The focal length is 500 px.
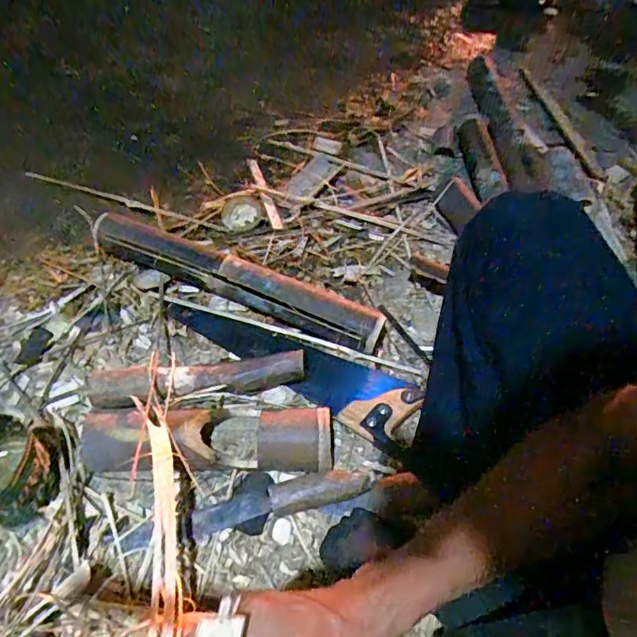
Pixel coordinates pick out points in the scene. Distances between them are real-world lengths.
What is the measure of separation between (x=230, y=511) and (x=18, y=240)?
59.1cm

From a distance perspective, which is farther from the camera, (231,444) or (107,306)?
(107,306)

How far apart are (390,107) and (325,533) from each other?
901mm

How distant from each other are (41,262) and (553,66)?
1082 millimetres

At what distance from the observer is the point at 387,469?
654 mm

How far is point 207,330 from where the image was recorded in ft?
2.504

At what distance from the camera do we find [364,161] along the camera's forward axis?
1.018 metres

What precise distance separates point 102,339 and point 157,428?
0.692ft

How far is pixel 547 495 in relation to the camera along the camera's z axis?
20.49 inches

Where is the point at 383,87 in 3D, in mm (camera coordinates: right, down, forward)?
(150, -534, 1150)

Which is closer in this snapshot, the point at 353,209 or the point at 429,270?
the point at 429,270

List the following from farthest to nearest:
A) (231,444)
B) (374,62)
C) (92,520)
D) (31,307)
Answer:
(374,62) > (31,307) > (231,444) > (92,520)

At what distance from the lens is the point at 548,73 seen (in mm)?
1087

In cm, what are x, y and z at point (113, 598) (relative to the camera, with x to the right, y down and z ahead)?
(-22.3, 30.5, 54.2)

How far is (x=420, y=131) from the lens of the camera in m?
1.071

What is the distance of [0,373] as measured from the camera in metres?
0.689

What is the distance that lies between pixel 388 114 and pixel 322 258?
44.3 cm

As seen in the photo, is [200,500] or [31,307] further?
[31,307]

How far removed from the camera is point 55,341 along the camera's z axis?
72.0 centimetres

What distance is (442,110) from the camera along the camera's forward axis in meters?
1.112

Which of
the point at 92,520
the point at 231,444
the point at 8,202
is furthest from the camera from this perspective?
the point at 8,202

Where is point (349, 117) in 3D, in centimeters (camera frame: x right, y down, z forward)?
(6.7, -43.6, 107.9)

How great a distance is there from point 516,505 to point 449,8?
119.8cm
